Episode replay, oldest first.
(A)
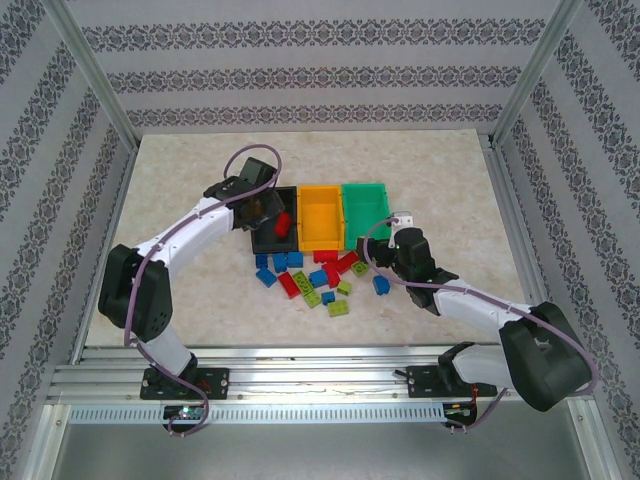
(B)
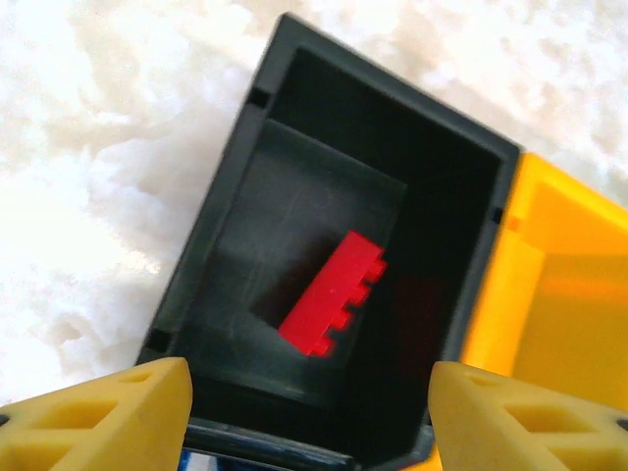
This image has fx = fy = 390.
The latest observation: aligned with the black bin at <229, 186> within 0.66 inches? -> No.
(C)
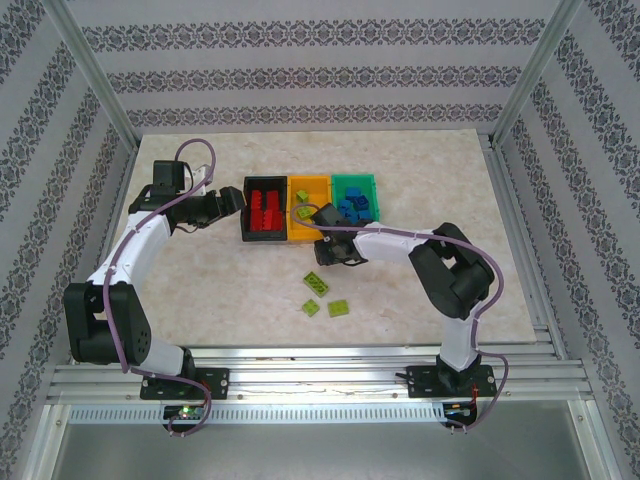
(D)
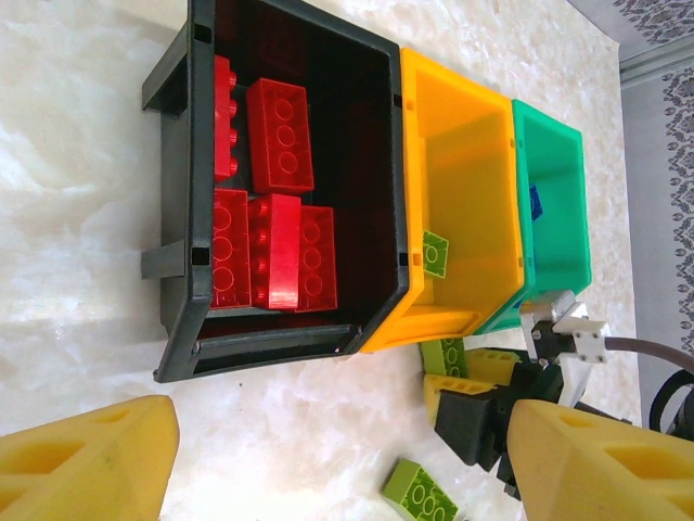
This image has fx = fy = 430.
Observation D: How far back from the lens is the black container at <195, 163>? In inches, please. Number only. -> 6.6
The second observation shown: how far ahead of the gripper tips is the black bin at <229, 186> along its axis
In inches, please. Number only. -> 2.3
